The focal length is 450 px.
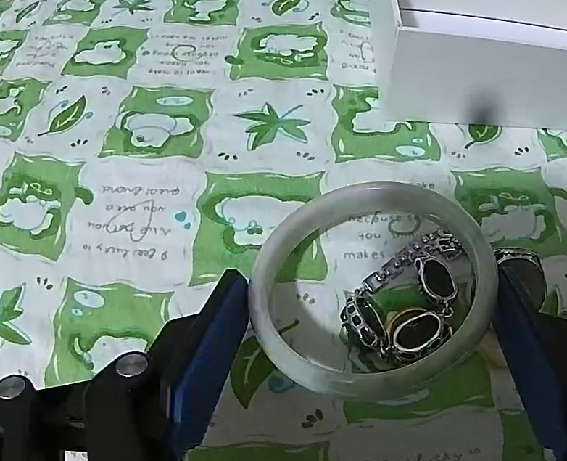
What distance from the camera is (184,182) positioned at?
16.4 centimetres

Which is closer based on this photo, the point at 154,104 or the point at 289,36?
the point at 154,104

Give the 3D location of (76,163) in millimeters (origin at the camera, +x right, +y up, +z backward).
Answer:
(-87, 24, -170)

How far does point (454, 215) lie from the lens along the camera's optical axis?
0.122 meters

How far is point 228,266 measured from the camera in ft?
0.480

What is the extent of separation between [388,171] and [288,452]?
0.349 feet

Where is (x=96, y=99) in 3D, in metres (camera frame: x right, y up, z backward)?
(-0.090, 0.057, -0.190)

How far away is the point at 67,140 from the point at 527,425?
0.203m

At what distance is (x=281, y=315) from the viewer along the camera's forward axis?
13.7 centimetres

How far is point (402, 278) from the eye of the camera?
0.142 metres

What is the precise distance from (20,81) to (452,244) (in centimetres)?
22.5

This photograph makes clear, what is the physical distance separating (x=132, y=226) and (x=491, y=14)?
219 millimetres

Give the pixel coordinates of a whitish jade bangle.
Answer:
[290,261]

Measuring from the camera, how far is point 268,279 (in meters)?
0.127

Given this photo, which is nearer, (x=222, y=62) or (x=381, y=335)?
(x=381, y=335)

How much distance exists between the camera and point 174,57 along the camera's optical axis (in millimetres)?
205

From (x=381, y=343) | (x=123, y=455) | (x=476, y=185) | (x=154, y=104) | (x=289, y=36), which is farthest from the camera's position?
(x=289, y=36)

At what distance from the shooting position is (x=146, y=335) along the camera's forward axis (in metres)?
0.135
